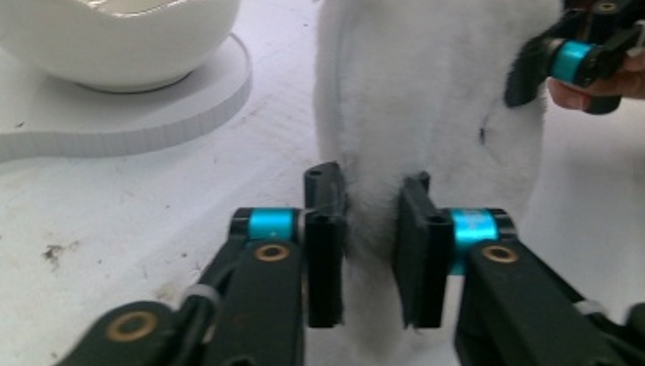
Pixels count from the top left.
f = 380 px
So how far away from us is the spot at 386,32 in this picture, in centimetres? Looks like 10.0cm.
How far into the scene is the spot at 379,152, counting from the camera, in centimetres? Around 10.0cm.
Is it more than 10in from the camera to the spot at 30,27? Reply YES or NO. NO
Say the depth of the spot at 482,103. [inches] 5.3in from the camera.
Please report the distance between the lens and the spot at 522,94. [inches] About 5.8in from the camera.
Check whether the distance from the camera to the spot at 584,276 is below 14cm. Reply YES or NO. NO
